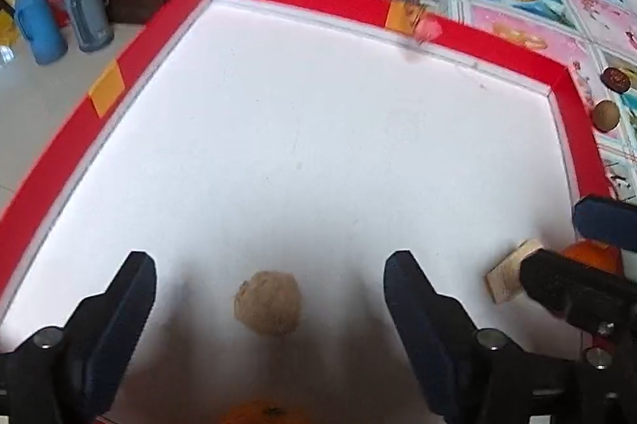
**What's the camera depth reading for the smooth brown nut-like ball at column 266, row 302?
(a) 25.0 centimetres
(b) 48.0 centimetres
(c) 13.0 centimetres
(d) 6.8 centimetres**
(c)

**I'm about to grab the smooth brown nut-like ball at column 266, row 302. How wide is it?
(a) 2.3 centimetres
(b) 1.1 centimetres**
(a)

